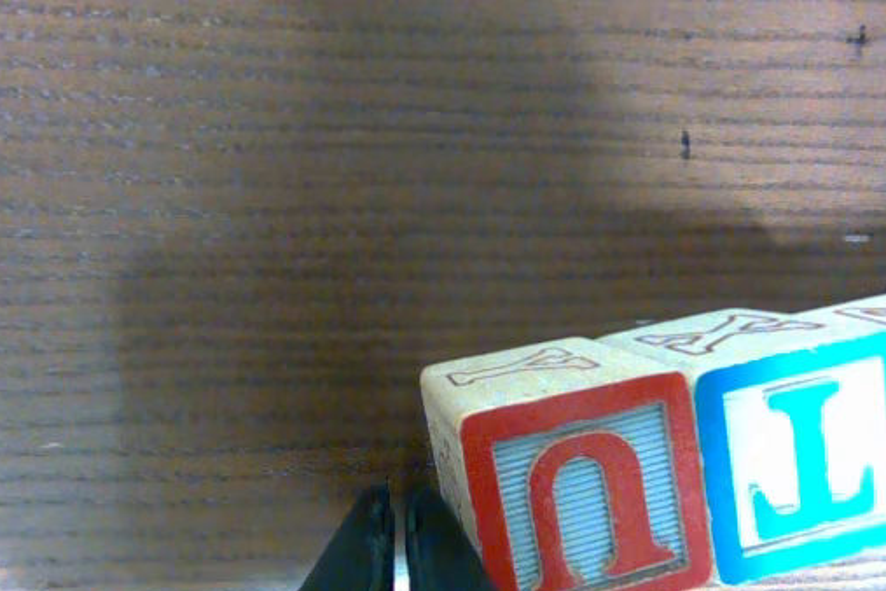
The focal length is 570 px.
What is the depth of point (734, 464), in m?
0.074
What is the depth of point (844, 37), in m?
0.100
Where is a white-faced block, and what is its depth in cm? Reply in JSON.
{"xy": [792, 376], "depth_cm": 7.4}
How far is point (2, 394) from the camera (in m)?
0.088
